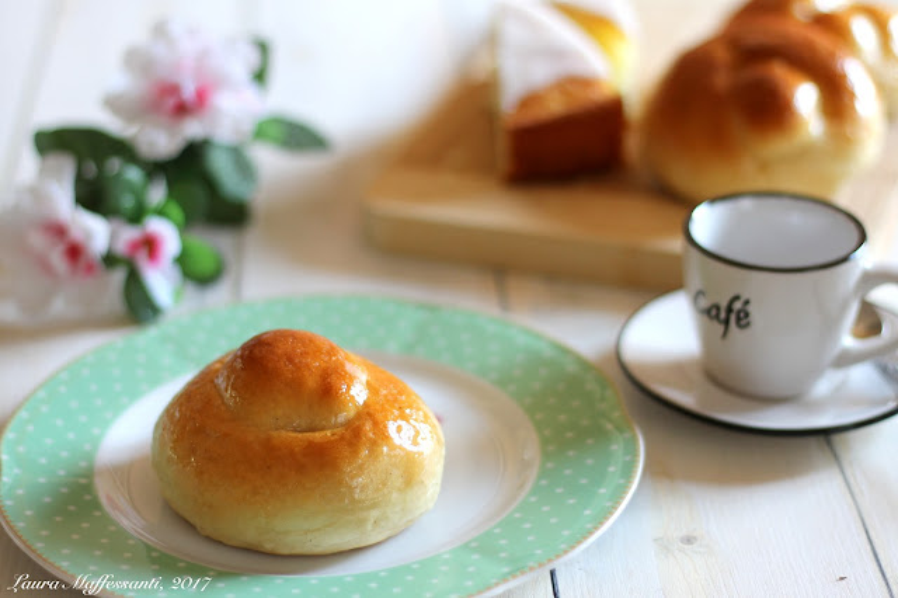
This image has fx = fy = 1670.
the white flower @ 188,90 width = 6.3 centimeters.
est. length of the black rim on cup = 6.4 centimeters.
the green leaf @ 84,145 distance to camera = 68.8 centimeters.
the green leaf @ 84,145 size along longest axis = 4.3 centimeters.
viewer distance to the black rim on cup = 60.9 centimeters.
estimated 3D distance, the black rim on cup @ 780,197 to the green leaf @ 84,145 = 28.4 centimeters.
